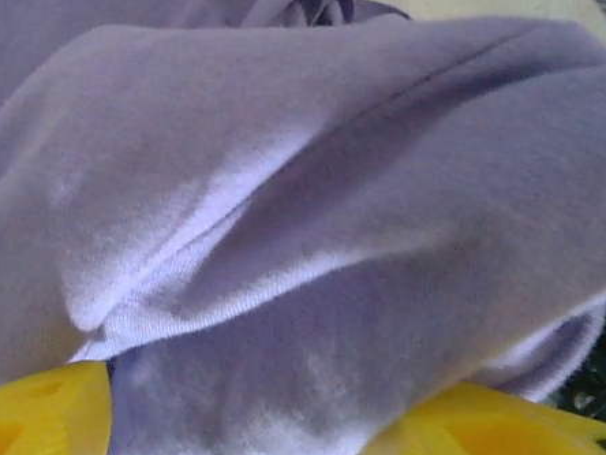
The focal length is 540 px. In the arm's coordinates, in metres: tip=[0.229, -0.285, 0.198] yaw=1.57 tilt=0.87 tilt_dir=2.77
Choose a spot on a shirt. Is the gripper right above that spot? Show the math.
Shirt: at (250, 198)
Going straight down, the gripper lands at: (232, 389)
Offset right in the image ≈ -0.008 m (measured in the arm's xy plane; from this camera angle, the point appears right of the landing spot)
Offset up in the image ≈ 0.027 m
Image right, in the arm's axes = (cos(yaw), sin(yaw)) = (cos(1.57), sin(1.57)) = (0.001, 1.000)
Image up, in the arm's axes = (-sin(yaw), cos(yaw)) = (-1.000, 0.001)
Move = offset right × image right + offset up × image up = -0.008 × (0.001, 1.000) + 0.027 × (-1.000, 0.001) = (-0.027, -0.008) m
New position = tip + move = (0.229, -0.285) + (-0.027, -0.008) = (0.202, -0.293) m
Length of the move = √((-0.027)² + (-0.008)²) = 0.028 m
Lined up (within 0.02 m)? 0.028 ≥ 0.02, so no
